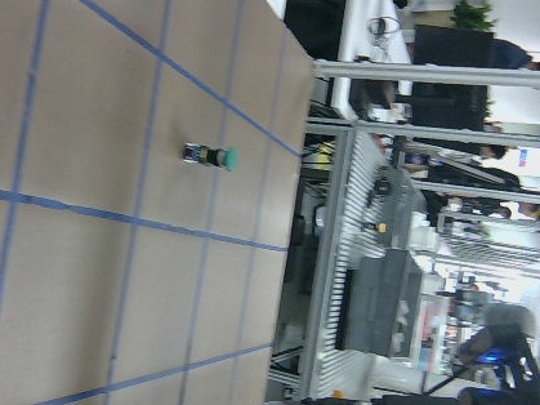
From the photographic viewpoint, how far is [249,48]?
1131 millimetres

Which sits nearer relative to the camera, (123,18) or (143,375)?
(123,18)

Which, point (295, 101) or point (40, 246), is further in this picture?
point (295, 101)

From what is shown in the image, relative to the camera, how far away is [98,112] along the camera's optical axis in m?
0.73

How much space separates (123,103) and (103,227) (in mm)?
165

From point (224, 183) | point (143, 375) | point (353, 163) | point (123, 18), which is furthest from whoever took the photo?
point (353, 163)

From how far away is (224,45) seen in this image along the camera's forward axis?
103.7cm

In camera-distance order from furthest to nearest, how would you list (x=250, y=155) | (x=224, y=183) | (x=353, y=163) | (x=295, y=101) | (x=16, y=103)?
(x=353, y=163) > (x=295, y=101) > (x=250, y=155) > (x=224, y=183) > (x=16, y=103)

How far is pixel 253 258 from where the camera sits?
1.30 meters

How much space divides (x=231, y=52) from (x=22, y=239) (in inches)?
22.05

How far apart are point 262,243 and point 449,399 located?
2.660ft

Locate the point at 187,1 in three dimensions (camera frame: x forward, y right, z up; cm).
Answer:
(90.1, -12.4, 30.0)

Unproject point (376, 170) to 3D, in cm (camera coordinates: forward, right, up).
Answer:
(249.7, 43.8, 12.9)

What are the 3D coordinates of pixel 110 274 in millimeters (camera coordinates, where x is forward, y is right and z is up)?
(801, -218, -98)

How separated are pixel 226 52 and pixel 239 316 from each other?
0.55 metres

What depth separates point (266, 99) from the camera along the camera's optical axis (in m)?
1.25

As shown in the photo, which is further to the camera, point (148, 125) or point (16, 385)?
point (148, 125)

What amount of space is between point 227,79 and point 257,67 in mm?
138

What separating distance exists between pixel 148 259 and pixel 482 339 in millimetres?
496

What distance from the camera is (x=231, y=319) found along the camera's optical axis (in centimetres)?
122.7

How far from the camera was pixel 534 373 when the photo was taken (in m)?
0.55

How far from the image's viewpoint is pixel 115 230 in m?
0.80

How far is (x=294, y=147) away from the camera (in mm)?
1468
